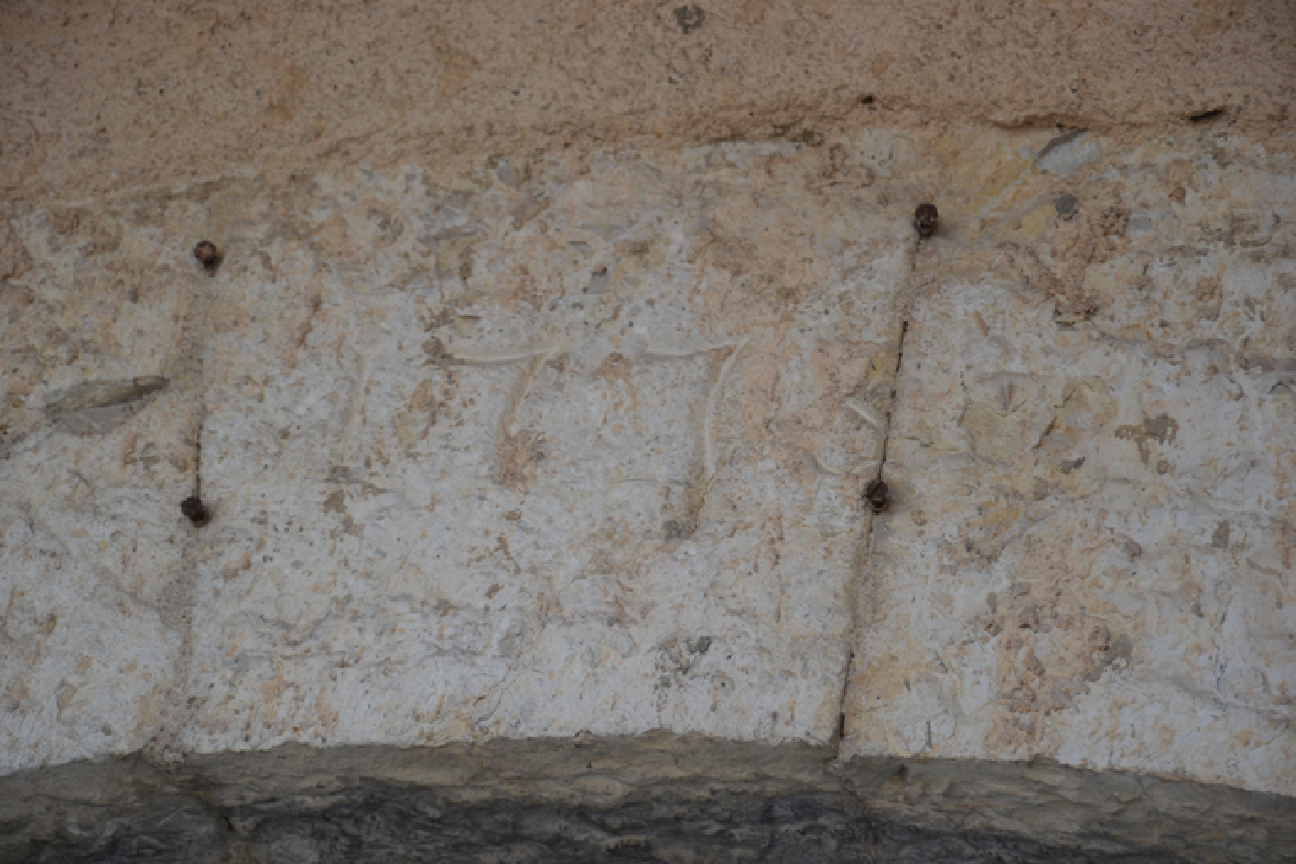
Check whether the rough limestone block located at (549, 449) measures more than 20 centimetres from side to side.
yes

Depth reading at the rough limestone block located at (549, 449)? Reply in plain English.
Looking through the camera, the rough limestone block located at (549, 449) is about 94.5 centimetres away.

